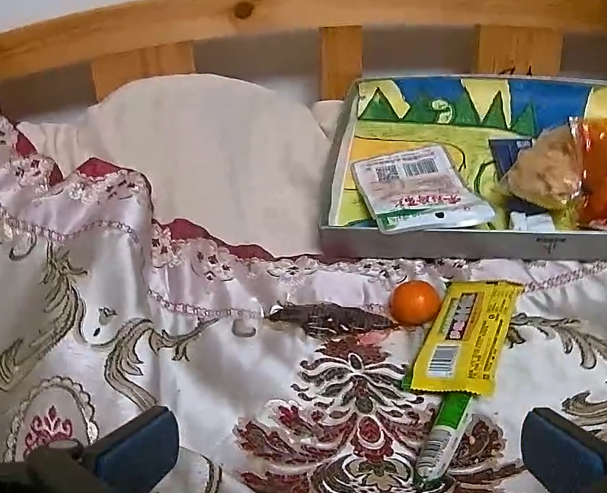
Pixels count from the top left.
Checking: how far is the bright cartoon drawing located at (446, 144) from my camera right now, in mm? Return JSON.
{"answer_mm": 536}

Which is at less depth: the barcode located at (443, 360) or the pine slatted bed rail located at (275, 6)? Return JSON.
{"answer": "barcode"}

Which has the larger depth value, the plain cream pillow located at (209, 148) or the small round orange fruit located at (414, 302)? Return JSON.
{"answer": "plain cream pillow"}

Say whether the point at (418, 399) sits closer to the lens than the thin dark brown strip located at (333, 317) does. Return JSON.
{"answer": true}

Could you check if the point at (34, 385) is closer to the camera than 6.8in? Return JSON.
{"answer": false}

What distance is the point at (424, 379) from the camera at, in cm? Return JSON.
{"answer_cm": 31}

